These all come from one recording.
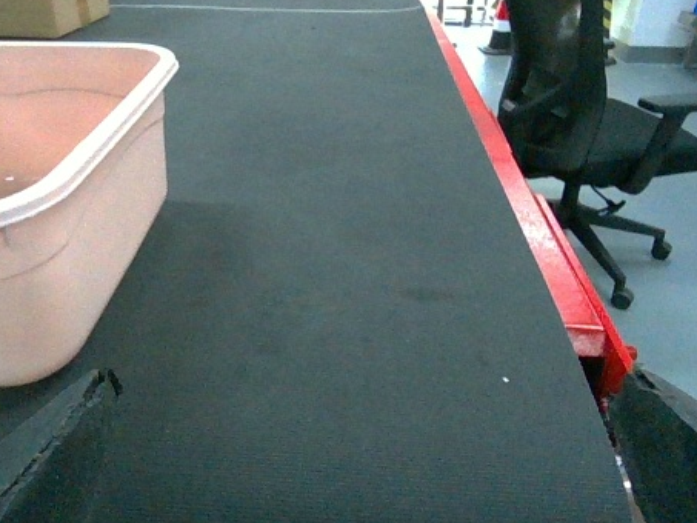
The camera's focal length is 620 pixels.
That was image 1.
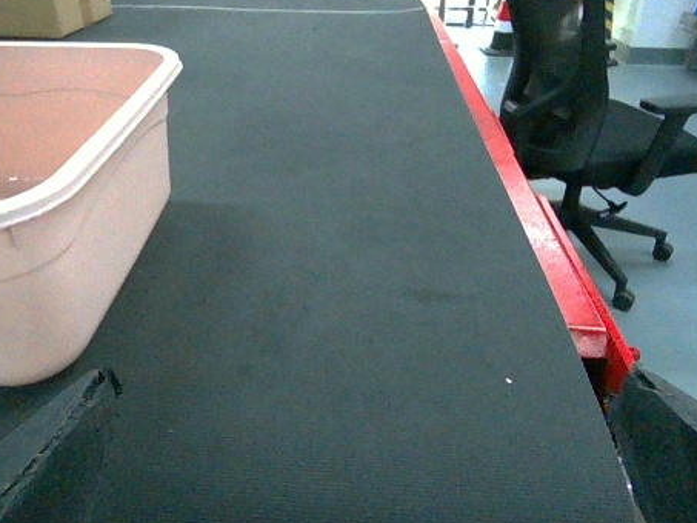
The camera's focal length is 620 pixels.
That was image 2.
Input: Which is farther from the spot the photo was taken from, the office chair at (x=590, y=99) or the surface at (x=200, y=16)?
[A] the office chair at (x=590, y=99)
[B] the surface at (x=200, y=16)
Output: A
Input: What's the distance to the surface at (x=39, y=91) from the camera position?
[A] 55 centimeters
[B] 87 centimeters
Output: A
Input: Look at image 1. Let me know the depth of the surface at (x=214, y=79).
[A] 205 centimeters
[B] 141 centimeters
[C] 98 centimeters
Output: C
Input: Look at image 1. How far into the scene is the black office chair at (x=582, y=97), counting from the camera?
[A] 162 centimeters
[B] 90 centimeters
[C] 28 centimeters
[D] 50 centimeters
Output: A
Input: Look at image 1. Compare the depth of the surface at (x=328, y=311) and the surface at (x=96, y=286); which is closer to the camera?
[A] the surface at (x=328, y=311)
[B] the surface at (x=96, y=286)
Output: B
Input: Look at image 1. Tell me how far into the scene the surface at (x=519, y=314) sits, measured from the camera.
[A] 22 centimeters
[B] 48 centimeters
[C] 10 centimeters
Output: B
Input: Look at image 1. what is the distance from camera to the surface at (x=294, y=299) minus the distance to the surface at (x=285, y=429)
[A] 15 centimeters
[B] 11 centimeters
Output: B
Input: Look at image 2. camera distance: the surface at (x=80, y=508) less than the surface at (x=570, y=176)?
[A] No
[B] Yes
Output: B
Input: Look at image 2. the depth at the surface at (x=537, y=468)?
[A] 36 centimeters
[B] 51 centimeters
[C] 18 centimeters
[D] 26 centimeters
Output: A
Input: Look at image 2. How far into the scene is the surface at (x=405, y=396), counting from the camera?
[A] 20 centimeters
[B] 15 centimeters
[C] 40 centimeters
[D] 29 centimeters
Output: C
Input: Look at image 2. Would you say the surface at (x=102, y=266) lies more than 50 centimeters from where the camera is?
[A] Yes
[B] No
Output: B
